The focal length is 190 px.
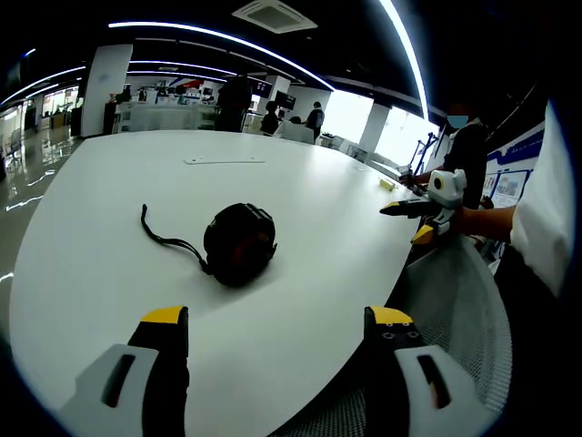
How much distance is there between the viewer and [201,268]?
0.732 ft

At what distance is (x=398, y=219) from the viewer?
63.6 centimetres

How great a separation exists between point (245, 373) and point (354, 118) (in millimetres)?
6520

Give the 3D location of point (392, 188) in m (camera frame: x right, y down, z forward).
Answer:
(0.709, -0.225, 1.104)

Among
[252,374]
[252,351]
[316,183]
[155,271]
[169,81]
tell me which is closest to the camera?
[252,374]

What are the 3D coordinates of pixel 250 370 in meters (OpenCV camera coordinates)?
(-0.032, 0.137, 0.138)

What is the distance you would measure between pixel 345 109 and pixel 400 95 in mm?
1997

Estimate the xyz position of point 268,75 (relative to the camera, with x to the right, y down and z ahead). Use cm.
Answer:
(-61.1, -567.6, 572.5)

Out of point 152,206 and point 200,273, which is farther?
point 152,206

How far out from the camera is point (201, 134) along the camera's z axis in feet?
2.930

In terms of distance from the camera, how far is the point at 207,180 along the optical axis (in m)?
0.434

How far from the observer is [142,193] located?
0.307m

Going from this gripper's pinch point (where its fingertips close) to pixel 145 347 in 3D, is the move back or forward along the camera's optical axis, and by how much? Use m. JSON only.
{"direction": "back", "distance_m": 0.061}

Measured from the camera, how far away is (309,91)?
5.872m

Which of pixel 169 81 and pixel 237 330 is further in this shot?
pixel 169 81

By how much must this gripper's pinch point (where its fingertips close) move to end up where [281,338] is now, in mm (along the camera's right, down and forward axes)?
(-7, 64, 62)

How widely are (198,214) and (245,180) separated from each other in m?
0.209

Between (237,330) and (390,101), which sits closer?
(237,330)

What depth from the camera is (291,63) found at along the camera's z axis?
13.809ft

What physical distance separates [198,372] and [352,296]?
0.225m

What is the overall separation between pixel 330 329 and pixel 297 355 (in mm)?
56

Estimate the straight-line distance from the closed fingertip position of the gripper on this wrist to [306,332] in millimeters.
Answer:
101

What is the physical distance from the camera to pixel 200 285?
202mm

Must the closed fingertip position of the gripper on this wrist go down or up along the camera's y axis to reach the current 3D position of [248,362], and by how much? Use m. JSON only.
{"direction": "down", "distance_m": 0.074}

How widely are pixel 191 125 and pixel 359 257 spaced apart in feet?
3.830

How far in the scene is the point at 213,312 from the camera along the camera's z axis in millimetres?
179

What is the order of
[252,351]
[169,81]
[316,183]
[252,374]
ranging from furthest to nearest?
[169,81], [316,183], [252,351], [252,374]
